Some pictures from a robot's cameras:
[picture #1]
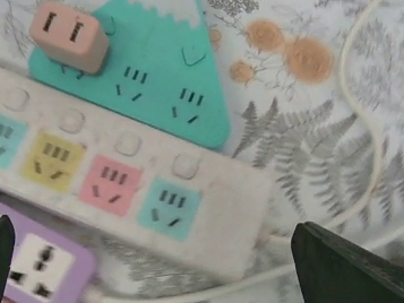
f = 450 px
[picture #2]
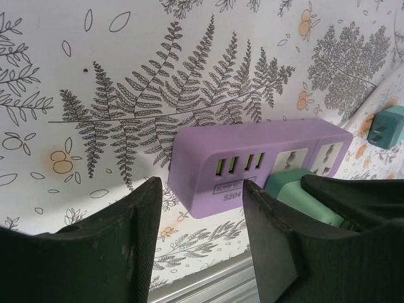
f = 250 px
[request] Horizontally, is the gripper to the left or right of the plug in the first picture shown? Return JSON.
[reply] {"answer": "right"}
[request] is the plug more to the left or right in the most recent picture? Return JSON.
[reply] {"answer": "right"}
